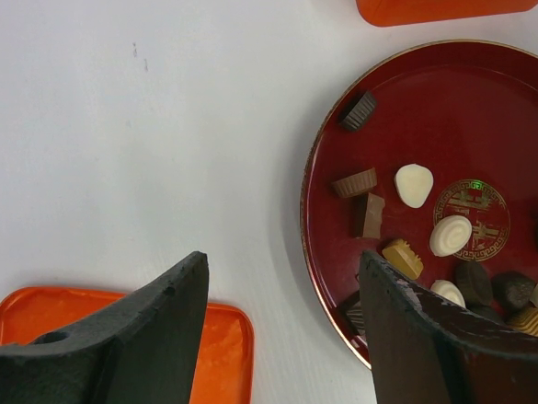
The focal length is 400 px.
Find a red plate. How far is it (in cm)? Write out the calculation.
Pixel: (486, 116)
Edge pixels: (411, 50), (496, 273)
Span in pixels = √((496 - 411)² + (273 - 50)²) = 239 px
Real span ≈ 20.0 cm
Distance = focal length × real span / span in pixels = 400 × 20.0 / 239 = 33.5 cm
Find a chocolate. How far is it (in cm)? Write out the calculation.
Pixel: (472, 279)
Edge pixels: (466, 261), (480, 304)
Span in pixels = √((480 - 466)² + (304 - 261)²) = 45 px
Real span ≈ 3.4 cm
Distance = focal length × real span / span in pixels = 400 × 3.4 / 45 = 30.2 cm
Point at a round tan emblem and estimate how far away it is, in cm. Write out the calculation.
Pixel: (469, 199)
Edge pixels: (451, 185), (496, 253)
Span in pixels = √((496 - 451)² + (253 - 185)²) = 82 px
Real span ≈ 6.9 cm
Distance = focal length × real span / span in pixels = 400 × 6.9 / 82 = 33.7 cm
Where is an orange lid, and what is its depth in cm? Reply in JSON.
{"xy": [39, 309], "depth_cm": 29.0}
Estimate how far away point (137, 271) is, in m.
0.302
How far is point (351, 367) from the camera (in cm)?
31.1
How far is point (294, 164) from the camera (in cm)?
32.8
